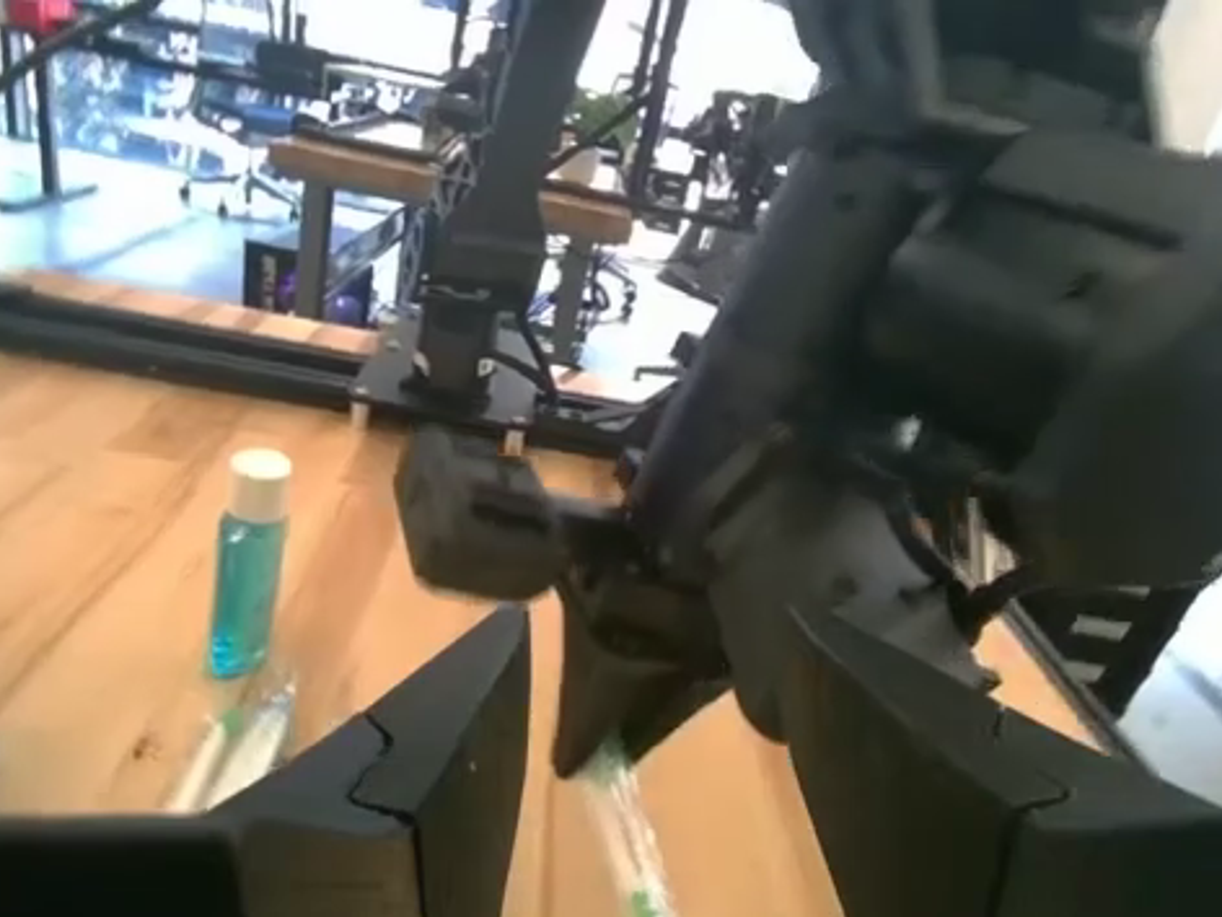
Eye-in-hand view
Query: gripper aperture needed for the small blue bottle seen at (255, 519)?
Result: 0.022 meters
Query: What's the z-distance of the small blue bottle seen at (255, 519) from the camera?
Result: 0.310 meters
